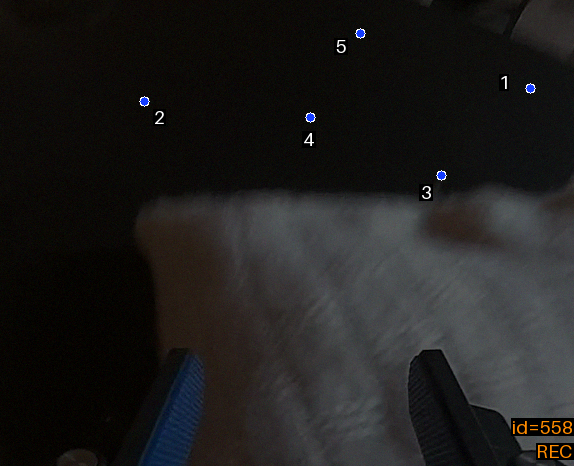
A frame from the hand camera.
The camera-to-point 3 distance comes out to 12.8 in.
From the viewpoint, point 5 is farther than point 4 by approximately 4.0 in.
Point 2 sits 15.2 in from the camera.
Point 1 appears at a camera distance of 16.2 in.
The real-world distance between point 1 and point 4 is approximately 8.0 in.
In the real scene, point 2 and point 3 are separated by 8.9 in, point to point.
